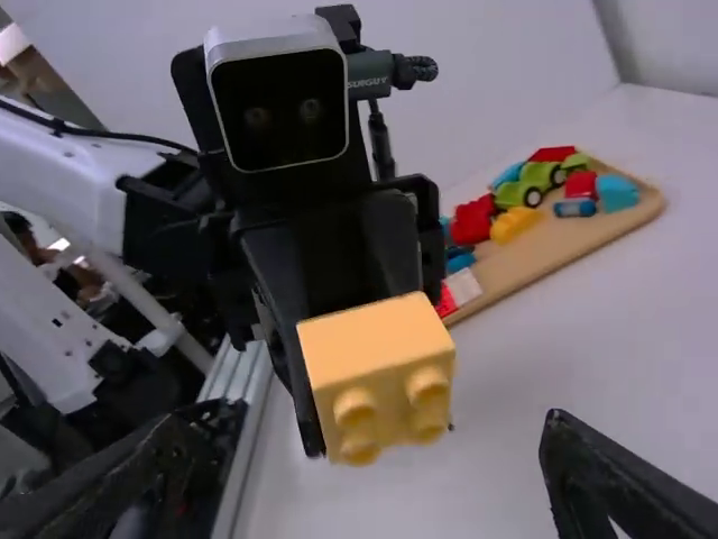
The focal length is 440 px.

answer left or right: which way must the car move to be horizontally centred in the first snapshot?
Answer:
left
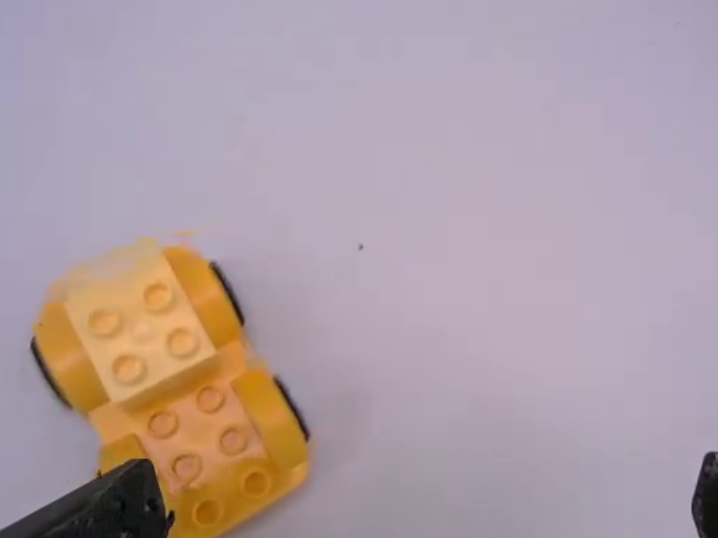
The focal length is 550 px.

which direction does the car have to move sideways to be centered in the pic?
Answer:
right
